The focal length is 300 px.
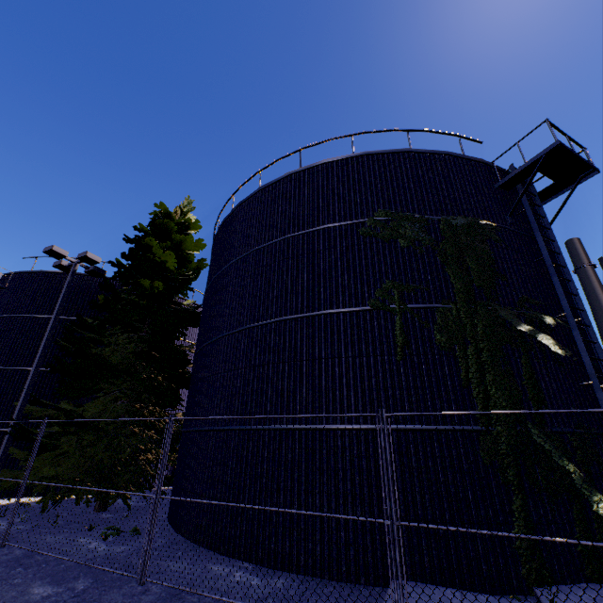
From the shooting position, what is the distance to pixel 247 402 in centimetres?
888

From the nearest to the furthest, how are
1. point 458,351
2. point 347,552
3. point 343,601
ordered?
1. point 343,601
2. point 347,552
3. point 458,351

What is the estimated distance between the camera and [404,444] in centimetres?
696

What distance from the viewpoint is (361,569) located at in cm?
621

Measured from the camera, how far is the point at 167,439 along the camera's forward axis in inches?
279

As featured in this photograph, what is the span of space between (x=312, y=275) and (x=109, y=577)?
8503 mm

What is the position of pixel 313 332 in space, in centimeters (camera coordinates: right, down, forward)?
(34, 89, 872)

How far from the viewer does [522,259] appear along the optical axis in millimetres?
9602

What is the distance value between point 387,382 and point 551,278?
6.38 metres

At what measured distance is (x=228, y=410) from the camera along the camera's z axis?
9.28 metres

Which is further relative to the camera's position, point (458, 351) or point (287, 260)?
point (287, 260)

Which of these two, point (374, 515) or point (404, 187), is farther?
point (404, 187)

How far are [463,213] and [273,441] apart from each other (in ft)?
29.7

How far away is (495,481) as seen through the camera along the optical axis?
657 centimetres

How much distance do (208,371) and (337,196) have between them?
7.75m

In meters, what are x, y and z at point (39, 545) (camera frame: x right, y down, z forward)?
(-6.98, 6.50, 8.02)

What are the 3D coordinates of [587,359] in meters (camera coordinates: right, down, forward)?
(7.68, 1.56, 8.10)

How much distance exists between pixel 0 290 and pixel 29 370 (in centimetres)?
648

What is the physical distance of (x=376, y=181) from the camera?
10.4 meters

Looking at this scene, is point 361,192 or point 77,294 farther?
point 77,294

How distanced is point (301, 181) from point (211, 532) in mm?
11535

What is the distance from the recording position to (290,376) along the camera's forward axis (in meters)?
8.45

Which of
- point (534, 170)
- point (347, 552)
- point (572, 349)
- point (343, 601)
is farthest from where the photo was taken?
point (534, 170)
